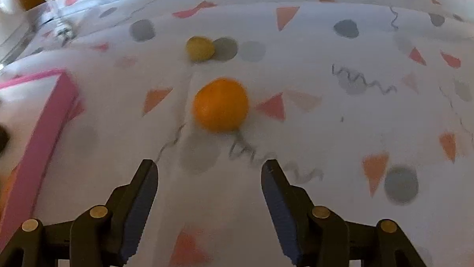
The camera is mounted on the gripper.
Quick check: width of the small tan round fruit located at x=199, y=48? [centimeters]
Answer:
2.7 cm
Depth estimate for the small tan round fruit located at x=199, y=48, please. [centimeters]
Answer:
22.8 cm
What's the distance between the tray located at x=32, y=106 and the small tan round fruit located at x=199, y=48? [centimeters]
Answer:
20.5 cm
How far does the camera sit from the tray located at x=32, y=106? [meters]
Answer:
0.231 m
